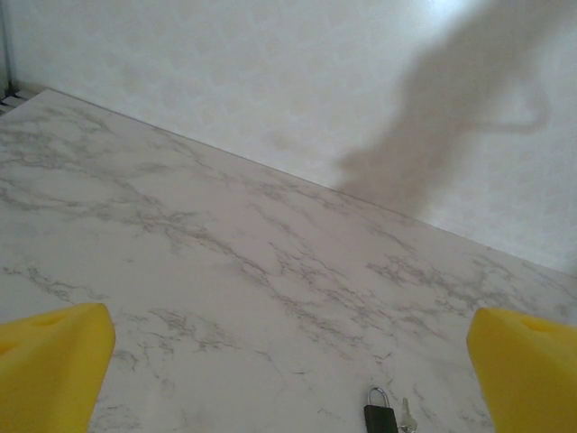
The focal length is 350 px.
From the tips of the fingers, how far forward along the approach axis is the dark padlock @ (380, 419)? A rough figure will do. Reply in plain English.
The fingertips would draw level with the dark padlock @ (380, 419) after a forward move of 14 cm.

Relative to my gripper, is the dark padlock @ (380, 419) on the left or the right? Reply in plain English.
With the gripper as reference, the dark padlock @ (380, 419) sits to the right.

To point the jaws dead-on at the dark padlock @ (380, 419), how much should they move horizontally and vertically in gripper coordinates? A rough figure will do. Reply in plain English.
The sideways and vertical offset from the gripper's axis to the dark padlock @ (380, 419) is 9 cm to the right and 28 cm down.

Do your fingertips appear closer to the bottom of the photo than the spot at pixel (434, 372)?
No.

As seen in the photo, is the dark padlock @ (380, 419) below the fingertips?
Yes.

